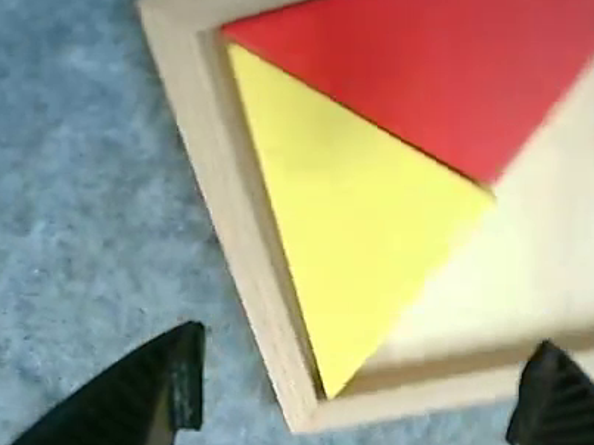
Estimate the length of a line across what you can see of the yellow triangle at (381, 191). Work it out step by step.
Real span ≈ 4.1 cm
Edge pixels: (276, 221), (453, 171)
Apparent span = sqrt((453 - 276)^2 + (221 - 171)^2) = 184 px
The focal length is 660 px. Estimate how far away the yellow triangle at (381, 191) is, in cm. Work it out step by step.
Distance from the camera = focal length * real span / apparent span = 660 * 4.1 / 184 = 14.7 cm
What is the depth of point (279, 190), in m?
0.152
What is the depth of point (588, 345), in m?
0.167
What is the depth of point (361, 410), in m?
0.178
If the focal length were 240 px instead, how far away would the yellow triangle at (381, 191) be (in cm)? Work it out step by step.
Distance from the camera = focal length * real span / apparent span = 240 * 4.1 / 184 = 5.3 cm
